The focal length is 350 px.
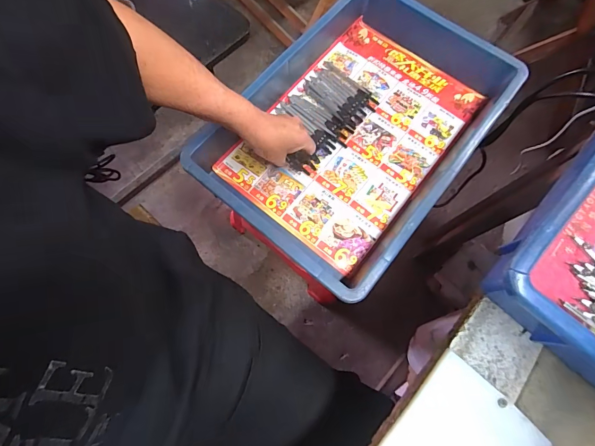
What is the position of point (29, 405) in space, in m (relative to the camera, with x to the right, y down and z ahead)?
(-0.127, 0.086, 0.163)

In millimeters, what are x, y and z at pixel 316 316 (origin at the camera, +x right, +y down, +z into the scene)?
(48, 241, 923)

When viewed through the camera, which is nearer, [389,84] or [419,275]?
[389,84]

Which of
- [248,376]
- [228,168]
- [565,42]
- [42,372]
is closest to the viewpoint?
[42,372]

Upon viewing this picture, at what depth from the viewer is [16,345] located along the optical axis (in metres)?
0.151

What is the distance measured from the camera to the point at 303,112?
535 mm

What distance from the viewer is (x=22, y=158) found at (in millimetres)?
166

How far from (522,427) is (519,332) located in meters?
0.070

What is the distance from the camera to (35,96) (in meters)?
0.162

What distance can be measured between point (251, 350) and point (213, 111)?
266mm

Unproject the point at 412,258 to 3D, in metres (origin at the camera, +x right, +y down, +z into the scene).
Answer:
(0.296, 0.090, 0.927)

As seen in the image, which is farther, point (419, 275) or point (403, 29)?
point (419, 275)

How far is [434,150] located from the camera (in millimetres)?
534

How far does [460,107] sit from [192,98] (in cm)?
42.6

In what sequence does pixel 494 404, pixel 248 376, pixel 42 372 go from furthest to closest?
pixel 248 376 → pixel 494 404 → pixel 42 372

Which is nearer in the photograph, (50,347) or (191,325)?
(50,347)

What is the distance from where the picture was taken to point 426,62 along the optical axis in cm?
57.6

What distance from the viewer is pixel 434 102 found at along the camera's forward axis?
21.88 inches

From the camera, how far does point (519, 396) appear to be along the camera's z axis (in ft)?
0.963

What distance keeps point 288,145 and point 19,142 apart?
0.307 metres

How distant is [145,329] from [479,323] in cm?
26.9

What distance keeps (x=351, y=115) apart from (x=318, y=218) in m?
0.175

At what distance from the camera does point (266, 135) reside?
0.411 metres
